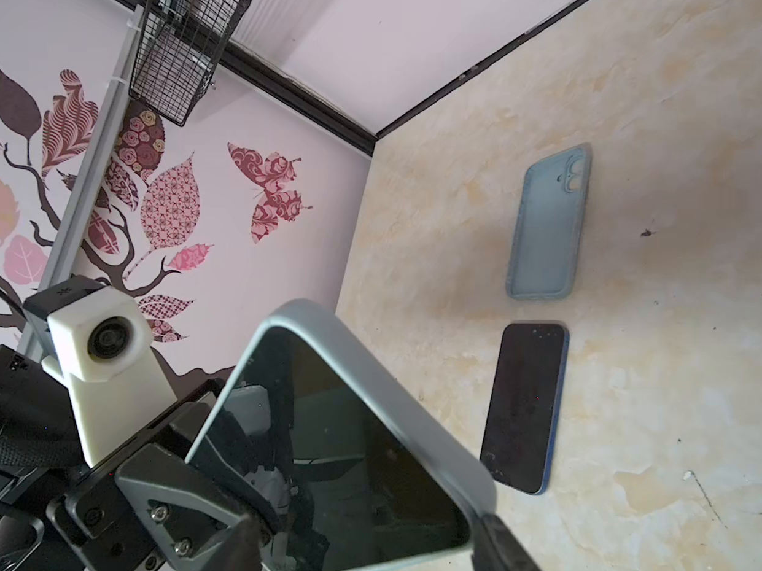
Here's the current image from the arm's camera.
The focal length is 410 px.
Assuming grippers parked at each side edge of the image and the closer one picks things up, will the left gripper pick up the phone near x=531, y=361? no
Compared with the right side of the image, does the left side show more or less of the phone? less
Which way should the grey-blue case near x=543, y=261 slide to reach the farther side edge of the photo, left or right? left
